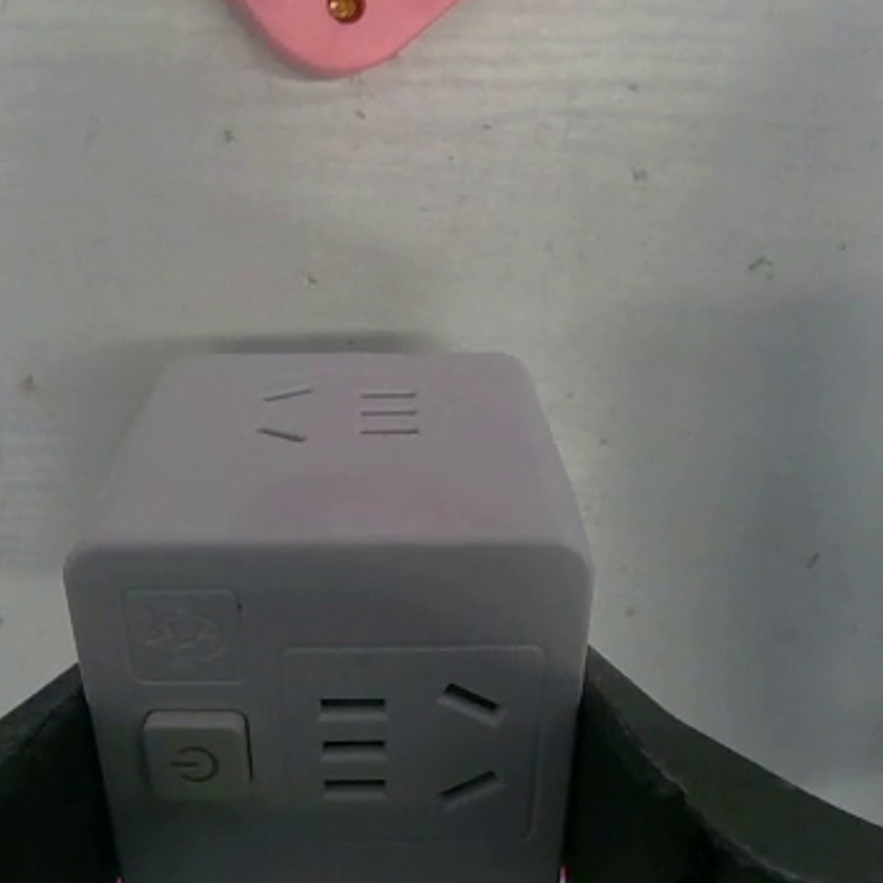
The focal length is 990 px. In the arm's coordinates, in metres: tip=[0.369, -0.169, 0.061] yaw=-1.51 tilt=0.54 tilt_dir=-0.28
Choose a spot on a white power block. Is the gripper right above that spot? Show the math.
White power block: at (329, 571)
Going straight down, the gripper lands at: (350, 652)
Gap right in the picture ≈ -0.007 m
Gap up in the picture ≈ 0.028 m
Picture right, in the arm's axes = (cos(yaw), sin(yaw)) = (cos(-1.51), sin(-1.51)) = (0.061, -0.998)
Picture up, in the arm's axes = (-sin(yaw), cos(yaw)) = (0.998, 0.061)
Move = gap right · picture right + gap up · picture up = -0.007 · (0.061, -0.998) + 0.028 · (0.998, 0.061) = (0.028, 0.009) m
Goal = tip + move = (0.369, -0.169) + (0.028, 0.009) = (0.397, -0.160) m
Length of the move = √(0.028² + 0.009²) = 0.029 m
Lined up (within 0.02 m)? 0.029 ≥ 0.02, so no
